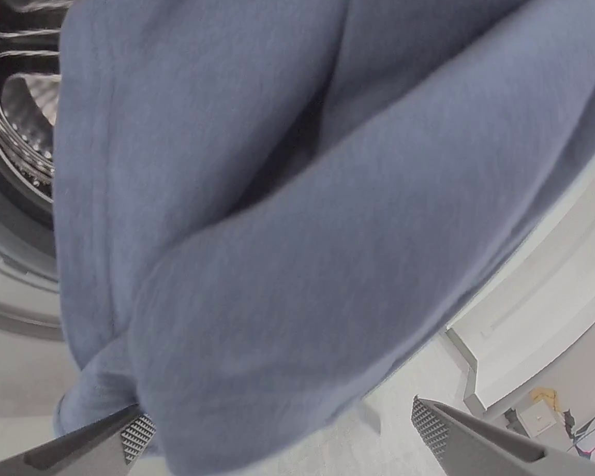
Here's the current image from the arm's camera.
Operator: What's the depth of the spot at pixel x=368, y=465 in this frame? Use millimeters.
Robot: Along the camera's viewing axis, the spot at pixel x=368, y=465 is 561 millimeters out.
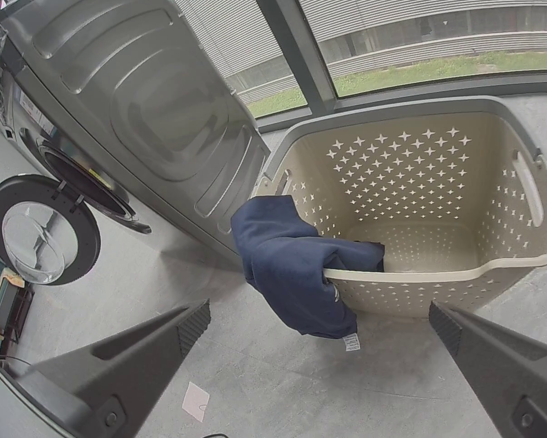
Operator: What's the depth of the spot at pixel x=259, y=156 in this frame? Use millimeters.
Robot: Along the camera's viewing axis, the spot at pixel x=259, y=156 is 713 millimeters out.
